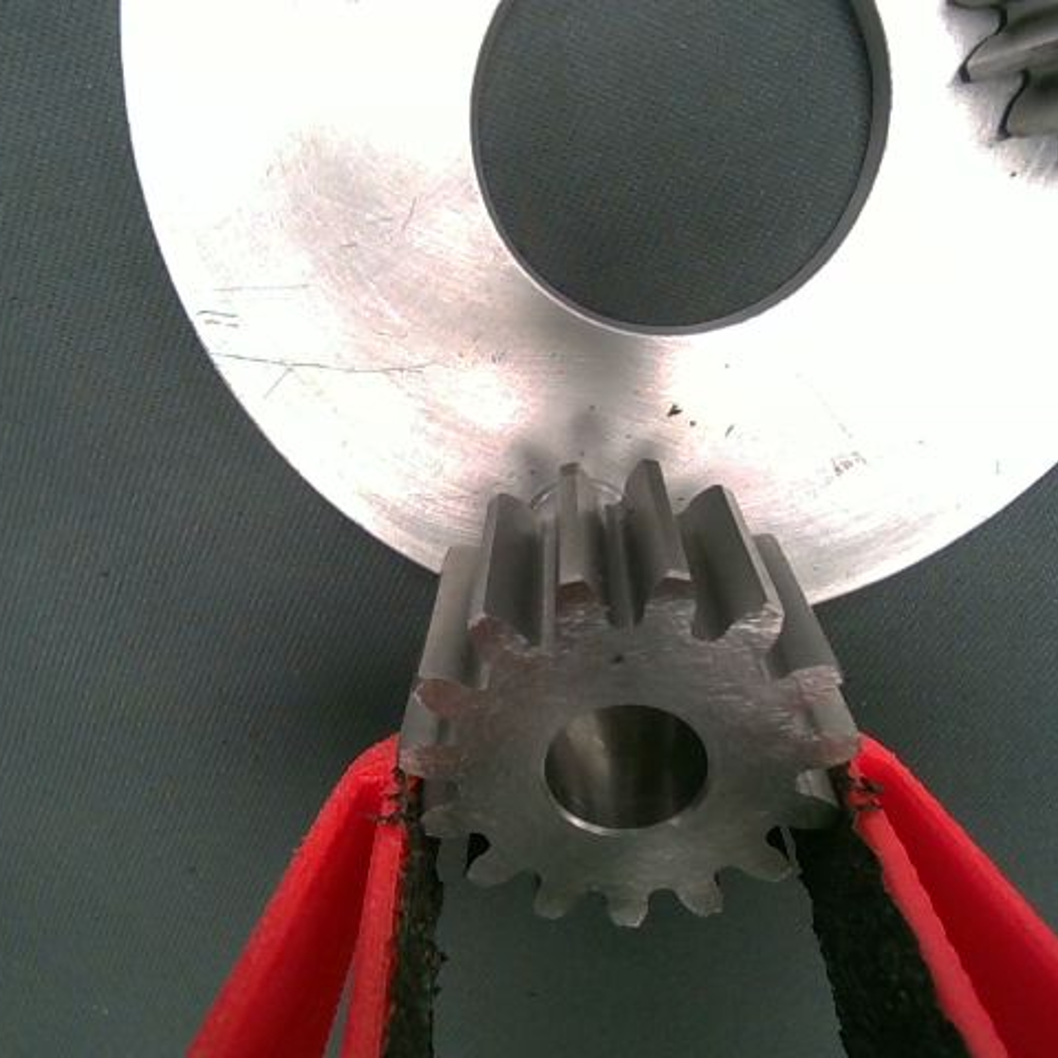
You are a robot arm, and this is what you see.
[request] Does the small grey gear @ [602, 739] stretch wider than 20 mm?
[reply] yes
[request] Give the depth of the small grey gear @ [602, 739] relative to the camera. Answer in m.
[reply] Somewhere near 0.084 m.
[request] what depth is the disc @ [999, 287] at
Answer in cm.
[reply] The disc @ [999, 287] sits about 10.6 cm away.
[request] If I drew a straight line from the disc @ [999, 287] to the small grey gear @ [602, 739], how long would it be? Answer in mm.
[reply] That's roughly 76 mm.
